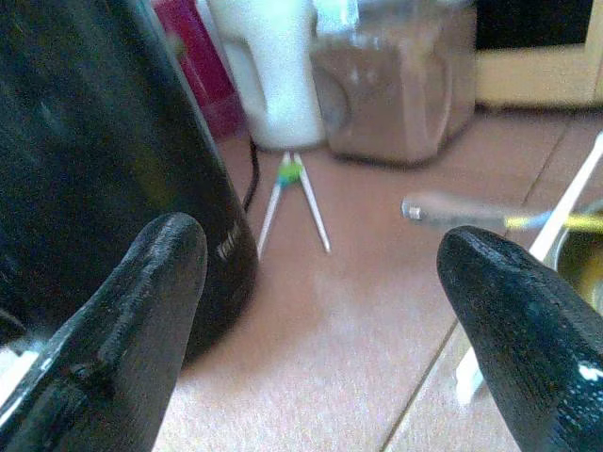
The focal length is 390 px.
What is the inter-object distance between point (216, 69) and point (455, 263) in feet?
1.418

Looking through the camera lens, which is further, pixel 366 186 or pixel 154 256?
pixel 366 186

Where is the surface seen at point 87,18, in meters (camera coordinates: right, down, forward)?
(-0.083, -0.081, 0.146)

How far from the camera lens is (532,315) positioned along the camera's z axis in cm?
6.4

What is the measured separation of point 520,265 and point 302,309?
0.572 ft

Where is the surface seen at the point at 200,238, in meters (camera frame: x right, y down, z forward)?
(-0.026, 0.003, 0.097)

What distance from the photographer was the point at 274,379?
20.5 centimetres

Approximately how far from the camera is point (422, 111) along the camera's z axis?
29.7cm

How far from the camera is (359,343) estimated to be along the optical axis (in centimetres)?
20.9

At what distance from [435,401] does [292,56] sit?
0.305 metres

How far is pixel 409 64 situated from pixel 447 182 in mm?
96

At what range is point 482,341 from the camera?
80mm

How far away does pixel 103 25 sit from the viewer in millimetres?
151

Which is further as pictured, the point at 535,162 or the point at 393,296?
the point at 535,162

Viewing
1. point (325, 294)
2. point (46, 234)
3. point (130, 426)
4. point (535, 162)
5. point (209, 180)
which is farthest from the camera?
point (535, 162)

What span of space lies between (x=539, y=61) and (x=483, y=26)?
0.180ft

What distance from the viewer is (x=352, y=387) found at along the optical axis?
0.623ft

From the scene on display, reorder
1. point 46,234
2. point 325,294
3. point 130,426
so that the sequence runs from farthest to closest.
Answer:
point 325,294 > point 46,234 > point 130,426

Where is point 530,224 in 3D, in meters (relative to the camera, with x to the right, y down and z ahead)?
(0.145, -0.001, 0.239)

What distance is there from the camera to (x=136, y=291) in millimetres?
69

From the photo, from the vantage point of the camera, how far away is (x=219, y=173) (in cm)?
22.3

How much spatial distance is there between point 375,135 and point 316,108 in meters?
0.081

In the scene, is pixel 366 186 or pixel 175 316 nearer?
pixel 175 316
